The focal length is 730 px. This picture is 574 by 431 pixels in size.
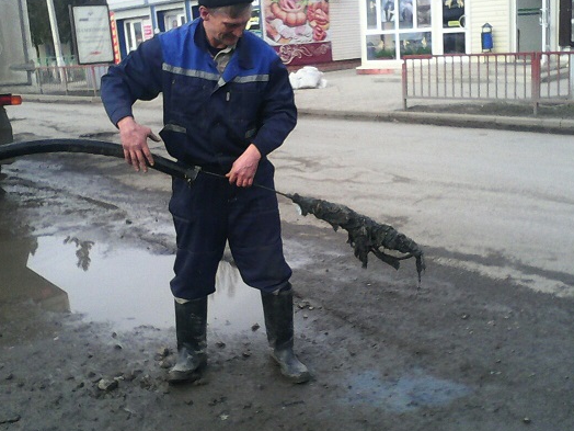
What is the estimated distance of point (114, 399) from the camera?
3.56m

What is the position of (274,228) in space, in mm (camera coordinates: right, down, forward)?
(-63, 66, 3670)

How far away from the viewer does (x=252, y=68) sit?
346 centimetres

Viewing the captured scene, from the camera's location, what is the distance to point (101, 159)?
36.2ft

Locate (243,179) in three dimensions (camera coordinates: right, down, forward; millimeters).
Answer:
(-200, -167, 3387)

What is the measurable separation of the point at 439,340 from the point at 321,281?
48.9 inches

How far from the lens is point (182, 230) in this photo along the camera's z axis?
368cm

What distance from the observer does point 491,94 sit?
13.8 meters

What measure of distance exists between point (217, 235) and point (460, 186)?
467cm

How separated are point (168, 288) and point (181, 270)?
5.05 feet

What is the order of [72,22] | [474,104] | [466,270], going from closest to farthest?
[466,270]
[474,104]
[72,22]

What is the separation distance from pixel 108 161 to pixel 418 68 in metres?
6.73

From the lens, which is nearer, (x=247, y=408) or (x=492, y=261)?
(x=247, y=408)

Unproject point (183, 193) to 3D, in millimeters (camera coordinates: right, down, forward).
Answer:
(-516, -109, 3646)

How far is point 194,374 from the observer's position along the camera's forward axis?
3729 mm

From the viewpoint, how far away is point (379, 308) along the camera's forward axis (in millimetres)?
4518

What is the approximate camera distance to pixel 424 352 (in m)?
3.90

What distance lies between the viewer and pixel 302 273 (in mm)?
5291

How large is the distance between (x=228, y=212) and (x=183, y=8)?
26180mm

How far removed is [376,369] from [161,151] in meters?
7.93

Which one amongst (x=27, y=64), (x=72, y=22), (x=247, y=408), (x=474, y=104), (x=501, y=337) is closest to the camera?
(x=247, y=408)

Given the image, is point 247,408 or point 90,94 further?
point 90,94

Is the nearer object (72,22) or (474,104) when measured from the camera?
(474,104)
